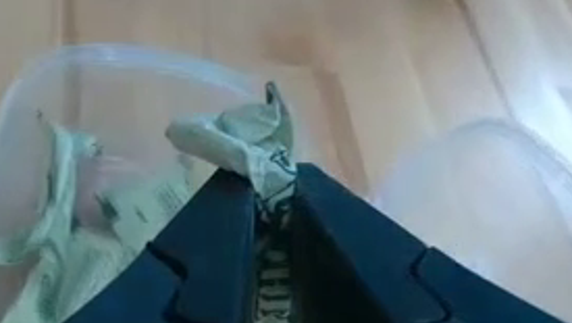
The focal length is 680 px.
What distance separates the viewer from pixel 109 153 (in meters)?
0.233

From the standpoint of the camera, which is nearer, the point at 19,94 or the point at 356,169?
the point at 19,94

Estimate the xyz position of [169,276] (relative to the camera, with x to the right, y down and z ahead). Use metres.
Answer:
(-0.012, 0.012, 0.070)

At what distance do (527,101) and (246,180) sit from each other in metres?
0.282

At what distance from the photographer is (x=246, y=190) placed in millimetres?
96

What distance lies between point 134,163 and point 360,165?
0.096 meters

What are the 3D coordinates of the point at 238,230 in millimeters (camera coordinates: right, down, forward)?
(-6, 8, 82)

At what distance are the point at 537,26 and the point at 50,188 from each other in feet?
0.982

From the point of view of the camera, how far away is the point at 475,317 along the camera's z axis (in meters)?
0.066

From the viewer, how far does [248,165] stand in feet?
0.343

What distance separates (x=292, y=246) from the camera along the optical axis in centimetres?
10.3

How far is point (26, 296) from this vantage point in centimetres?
19.0

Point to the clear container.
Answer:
(102,203)

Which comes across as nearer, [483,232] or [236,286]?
[236,286]

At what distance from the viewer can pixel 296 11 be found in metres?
0.318

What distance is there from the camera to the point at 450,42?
0.352 m

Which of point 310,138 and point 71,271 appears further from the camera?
point 310,138

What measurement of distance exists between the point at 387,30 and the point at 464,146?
0.069 meters

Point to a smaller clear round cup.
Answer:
(535, 224)
